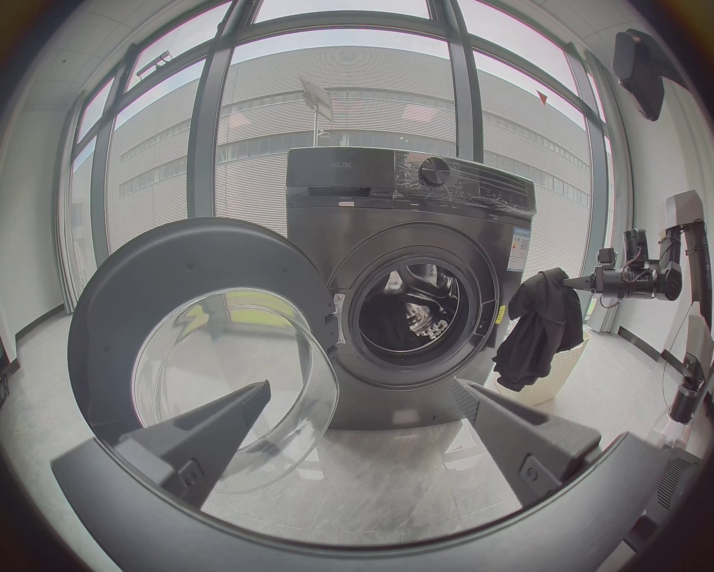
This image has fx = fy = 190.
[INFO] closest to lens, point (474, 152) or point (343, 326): point (343, 326)
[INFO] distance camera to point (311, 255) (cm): 39.2
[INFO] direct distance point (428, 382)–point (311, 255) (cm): 47.7
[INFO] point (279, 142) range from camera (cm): 85.7
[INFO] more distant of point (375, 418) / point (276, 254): point (375, 418)
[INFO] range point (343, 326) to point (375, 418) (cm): 37.0
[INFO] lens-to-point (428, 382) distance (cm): 51.2
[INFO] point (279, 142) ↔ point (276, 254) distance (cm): 99.4
